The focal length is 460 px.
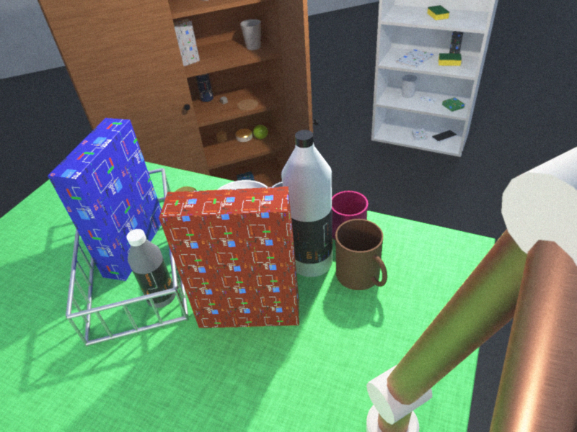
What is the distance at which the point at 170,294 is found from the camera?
0.898m

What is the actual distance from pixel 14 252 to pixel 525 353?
1098mm

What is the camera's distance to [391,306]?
86.3 cm

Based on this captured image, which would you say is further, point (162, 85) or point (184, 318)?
point (162, 85)

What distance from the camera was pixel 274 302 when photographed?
79.9cm

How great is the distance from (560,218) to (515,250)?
0.055 m

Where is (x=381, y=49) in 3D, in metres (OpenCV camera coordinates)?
(0.496, -0.886, 2.424)

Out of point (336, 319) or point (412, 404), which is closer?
point (412, 404)

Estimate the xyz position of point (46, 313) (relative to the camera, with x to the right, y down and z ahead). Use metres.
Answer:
(-0.482, 0.195, 0.911)

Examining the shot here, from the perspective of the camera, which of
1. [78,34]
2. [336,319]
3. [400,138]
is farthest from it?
[400,138]

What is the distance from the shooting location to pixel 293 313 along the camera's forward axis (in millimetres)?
821

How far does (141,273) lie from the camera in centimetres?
83.1

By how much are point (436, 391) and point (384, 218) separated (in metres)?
0.411

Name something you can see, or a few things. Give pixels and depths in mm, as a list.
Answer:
- box (234, 255): 718 mm
- bottle (149, 268): 825 mm

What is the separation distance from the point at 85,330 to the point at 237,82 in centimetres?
169.6

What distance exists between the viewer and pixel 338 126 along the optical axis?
9.534 feet

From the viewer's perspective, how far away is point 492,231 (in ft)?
7.016

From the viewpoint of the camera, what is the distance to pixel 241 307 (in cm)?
81.1
